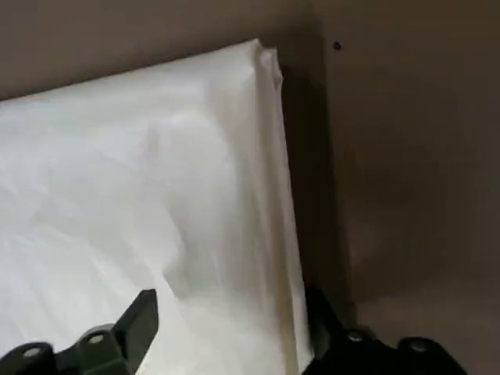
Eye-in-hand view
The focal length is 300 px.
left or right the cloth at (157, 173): left
